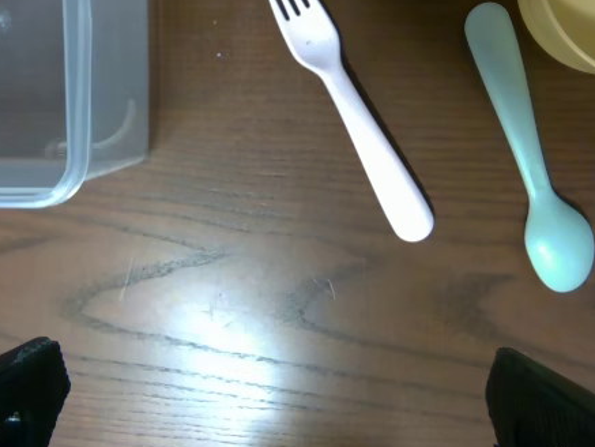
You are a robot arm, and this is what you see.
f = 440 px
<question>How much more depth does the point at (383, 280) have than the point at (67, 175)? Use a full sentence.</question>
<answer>The depth offset of the point at (383, 280) relative to the point at (67, 175) is 10.8 centimeters.</answer>
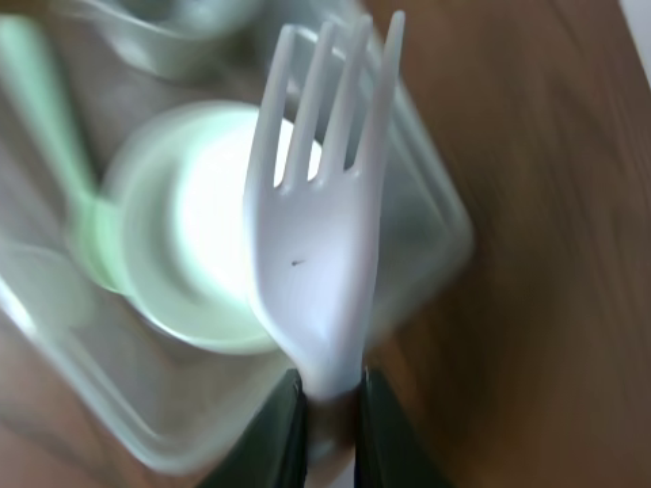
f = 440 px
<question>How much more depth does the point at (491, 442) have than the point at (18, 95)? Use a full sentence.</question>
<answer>The depth offset of the point at (491, 442) relative to the point at (18, 95) is 11.8 centimeters.</answer>
